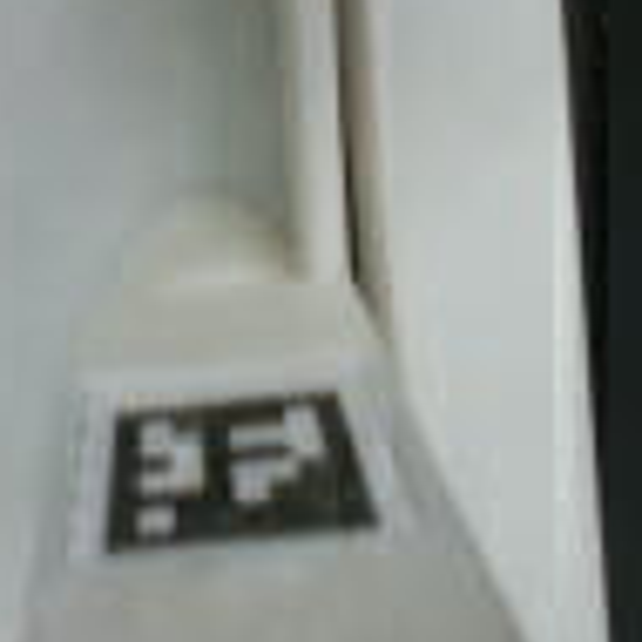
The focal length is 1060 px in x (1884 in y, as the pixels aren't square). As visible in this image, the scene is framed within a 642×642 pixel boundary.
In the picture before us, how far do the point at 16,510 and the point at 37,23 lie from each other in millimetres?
38

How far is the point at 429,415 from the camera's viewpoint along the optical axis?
0.394 feet

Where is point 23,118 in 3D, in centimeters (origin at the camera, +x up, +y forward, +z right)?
(1.5, 13.7, -3.9)

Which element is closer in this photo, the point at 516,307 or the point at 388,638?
the point at 388,638

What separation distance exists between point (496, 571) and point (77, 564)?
0.213 ft

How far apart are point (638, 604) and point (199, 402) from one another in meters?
0.093

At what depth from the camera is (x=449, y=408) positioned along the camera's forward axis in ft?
0.394

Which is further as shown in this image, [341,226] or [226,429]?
[341,226]

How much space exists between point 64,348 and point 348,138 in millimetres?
46

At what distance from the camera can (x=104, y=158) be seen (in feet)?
0.455

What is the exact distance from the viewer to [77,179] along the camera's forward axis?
139 millimetres

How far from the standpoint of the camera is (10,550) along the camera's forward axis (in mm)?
145

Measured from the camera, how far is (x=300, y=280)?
11.8 cm

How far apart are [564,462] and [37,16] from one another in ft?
0.234

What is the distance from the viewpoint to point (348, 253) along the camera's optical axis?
12.1 centimetres

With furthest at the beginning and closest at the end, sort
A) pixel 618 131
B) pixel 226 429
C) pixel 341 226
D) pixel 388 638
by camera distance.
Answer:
pixel 618 131 → pixel 341 226 → pixel 226 429 → pixel 388 638

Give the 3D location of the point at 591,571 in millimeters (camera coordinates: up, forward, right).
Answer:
(-16, 127, 30)

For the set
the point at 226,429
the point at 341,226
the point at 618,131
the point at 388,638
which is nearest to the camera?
the point at 388,638

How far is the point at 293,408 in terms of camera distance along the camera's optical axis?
8.3 cm

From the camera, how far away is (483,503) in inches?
4.80

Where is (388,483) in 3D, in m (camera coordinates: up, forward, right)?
(-0.006, 0.074, 0.005)

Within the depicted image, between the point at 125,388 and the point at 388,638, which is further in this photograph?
the point at 125,388
